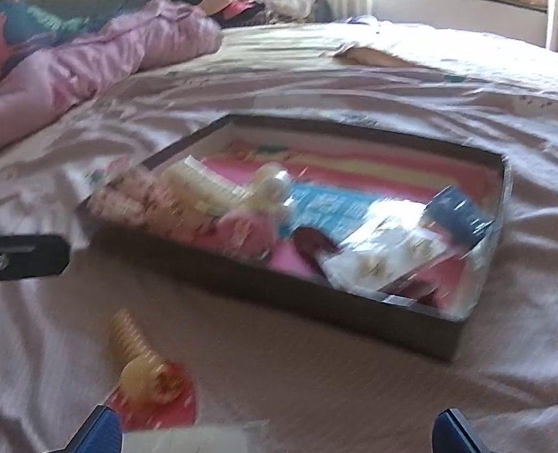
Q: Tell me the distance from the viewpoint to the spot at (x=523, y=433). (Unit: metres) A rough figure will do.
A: 0.14 metres
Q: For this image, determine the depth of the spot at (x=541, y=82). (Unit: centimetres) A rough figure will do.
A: 72 centimetres
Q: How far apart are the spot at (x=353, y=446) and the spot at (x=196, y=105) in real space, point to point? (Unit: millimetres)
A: 579 millimetres
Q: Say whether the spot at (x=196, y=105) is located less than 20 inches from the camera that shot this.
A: nope
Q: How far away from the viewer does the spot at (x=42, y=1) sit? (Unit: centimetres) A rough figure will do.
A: 143 centimetres
